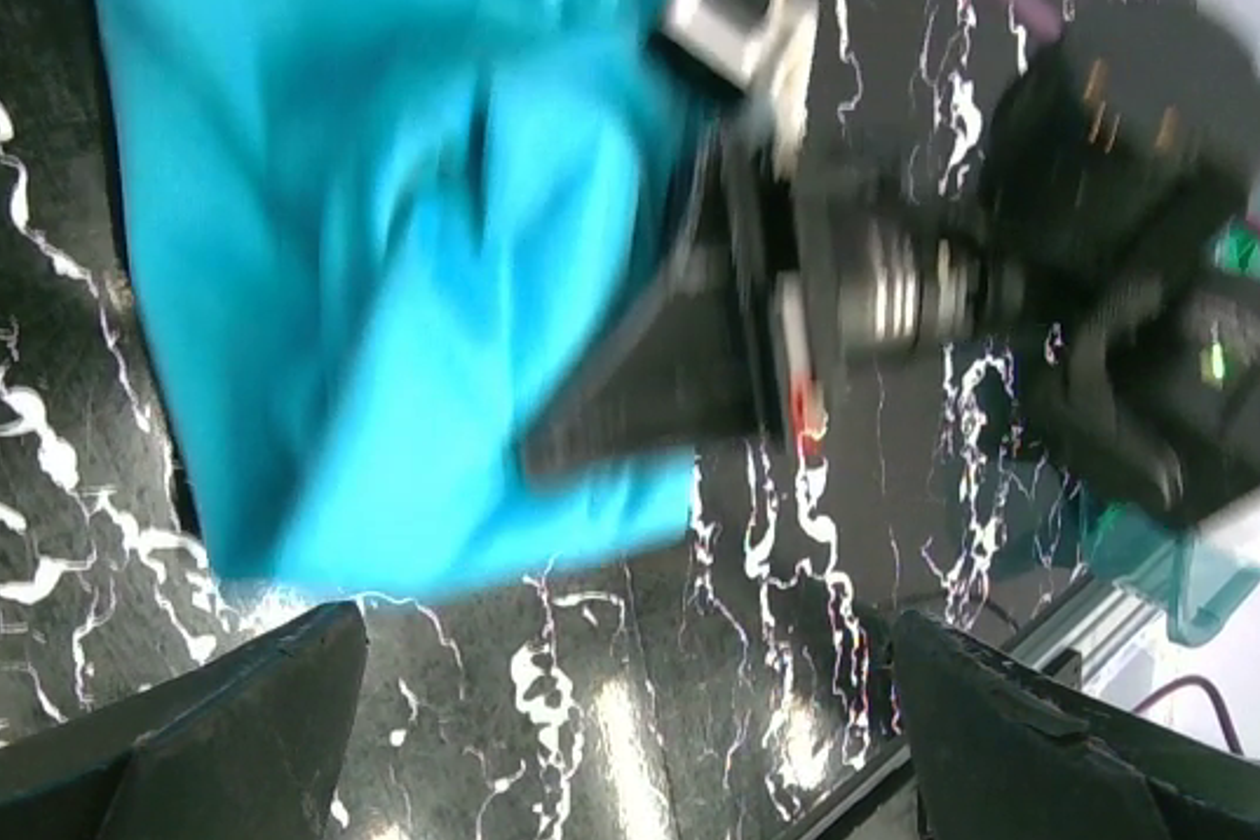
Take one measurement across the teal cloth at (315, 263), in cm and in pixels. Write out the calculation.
Actual size ≈ 15.0 cm
Opposite edges: (132, 263), (655, 263)
Size in pixels = 655 − 132 = 523 px
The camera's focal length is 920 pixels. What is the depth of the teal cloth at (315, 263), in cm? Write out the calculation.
Distance = focal length × actual size ÷ size in pixels = 920 × 15.0 ÷ 523 = 26.4 cm
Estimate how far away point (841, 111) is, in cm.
40.1
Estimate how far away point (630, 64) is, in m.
0.291
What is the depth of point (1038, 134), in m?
0.249
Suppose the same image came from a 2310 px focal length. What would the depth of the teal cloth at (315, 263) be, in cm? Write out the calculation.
Distance = focal length × actual size ÷ size in pixels = 2310 × 15.0 ÷ 523 = 66.3 cm
